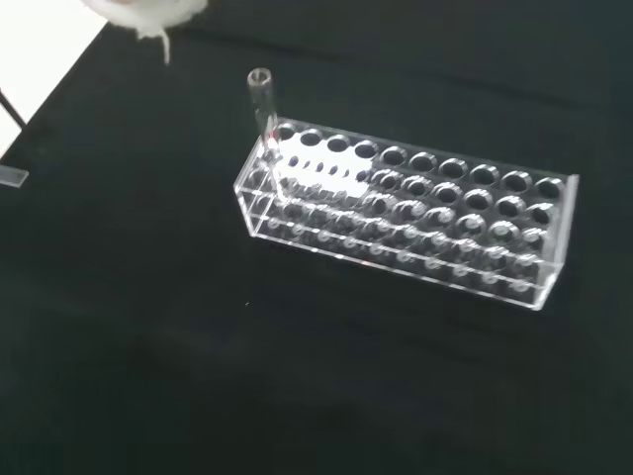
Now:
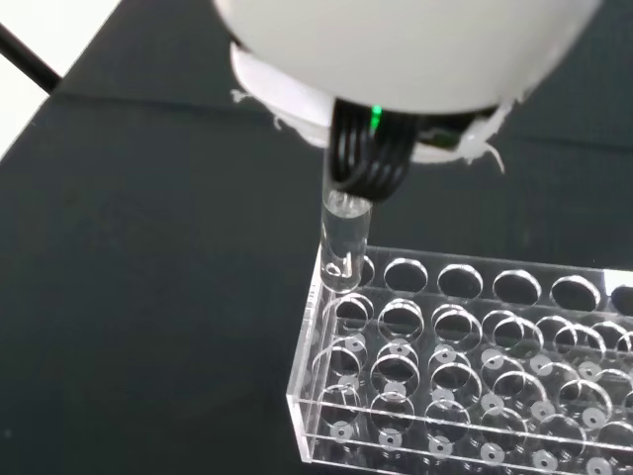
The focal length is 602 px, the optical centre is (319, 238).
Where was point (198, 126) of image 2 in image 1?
[209, 37]
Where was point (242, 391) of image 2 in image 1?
[209, 199]
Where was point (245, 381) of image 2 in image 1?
[212, 194]
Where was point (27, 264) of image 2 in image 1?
[94, 118]
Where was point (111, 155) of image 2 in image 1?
[150, 53]
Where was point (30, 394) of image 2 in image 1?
[92, 189]
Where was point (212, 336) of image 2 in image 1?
[197, 169]
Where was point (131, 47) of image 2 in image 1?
out of view
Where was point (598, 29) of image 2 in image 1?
out of view
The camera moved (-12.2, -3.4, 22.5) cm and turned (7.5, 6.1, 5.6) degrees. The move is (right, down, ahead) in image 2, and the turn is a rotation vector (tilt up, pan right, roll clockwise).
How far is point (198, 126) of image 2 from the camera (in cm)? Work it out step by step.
In image 1: (209, 37)
Lens distortion: small
Without the rotation = (209, 37) rotated by (-7.5, -6.1, -5.6) degrees = (131, 132)
Disparity in x = 131 - 198 = -67 px
Pixels from centre = 131 - 319 = -188 px
Depth = (focal length * move right - pixels from centre * move ahead) / disparity = (602 * (-12.2) - (-188) * 22.5) / (-67) = (-7344.4 - (-4230)) / (-67) = -3114.4 / (-67) = 46.5 cm
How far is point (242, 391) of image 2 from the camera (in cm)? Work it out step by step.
In image 1: (209, 199)
Lens distortion: small
Without the rotation = (209, 199) rotated by (-7.5, -6.1, -5.6) degrees = (142, 292)
Disparity in x = 142 - 242 = -100 px
Pixels from centre = 142 - 319 = -177 px
Depth = (focal length * move right - pixels from centre * move ahead) / disparity = (602 * (-12.2) - (-177) * 22.5) / (-100) = (-7344.4 - (-3982.5)) / (-100) = -3361.9 / (-100) = 33.6 cm
